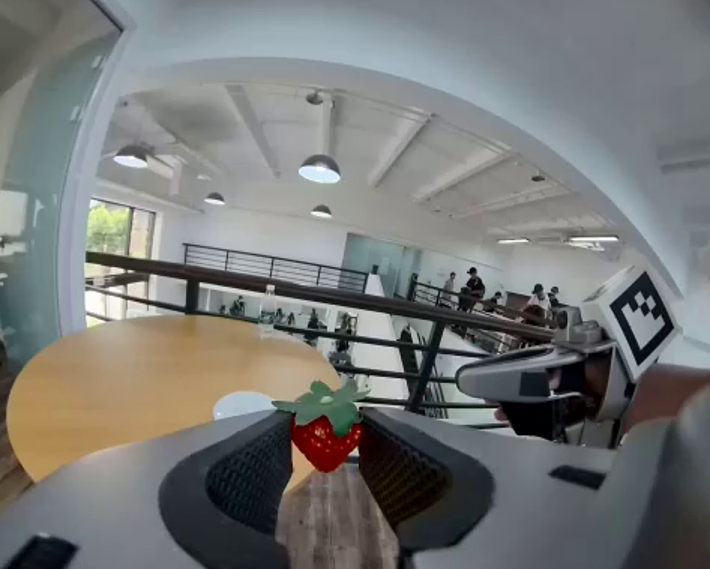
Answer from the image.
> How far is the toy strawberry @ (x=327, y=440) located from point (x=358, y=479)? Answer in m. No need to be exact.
1.43 m.
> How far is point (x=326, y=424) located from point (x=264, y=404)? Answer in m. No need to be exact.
0.50 m.
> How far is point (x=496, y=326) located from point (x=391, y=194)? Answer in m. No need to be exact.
6.22 m.
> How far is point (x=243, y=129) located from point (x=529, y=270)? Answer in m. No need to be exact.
8.52 m.
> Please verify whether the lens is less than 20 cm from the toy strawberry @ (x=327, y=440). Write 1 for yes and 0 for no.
1
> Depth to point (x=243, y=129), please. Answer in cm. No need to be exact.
380 cm.
